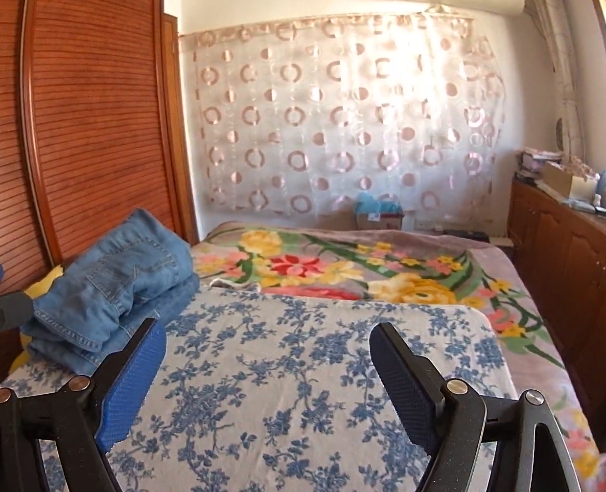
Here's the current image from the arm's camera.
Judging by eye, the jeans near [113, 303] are 0.33 meters from the camera.
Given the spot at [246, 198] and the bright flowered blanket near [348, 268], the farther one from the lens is the spot at [246, 198].
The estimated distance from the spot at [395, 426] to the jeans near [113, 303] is 0.37 meters.
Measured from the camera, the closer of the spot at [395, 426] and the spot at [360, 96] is the spot at [395, 426].
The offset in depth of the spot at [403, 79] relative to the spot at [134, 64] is 0.76 meters.
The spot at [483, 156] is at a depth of 1.73 meters.
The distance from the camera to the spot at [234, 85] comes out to 1.93 meters.
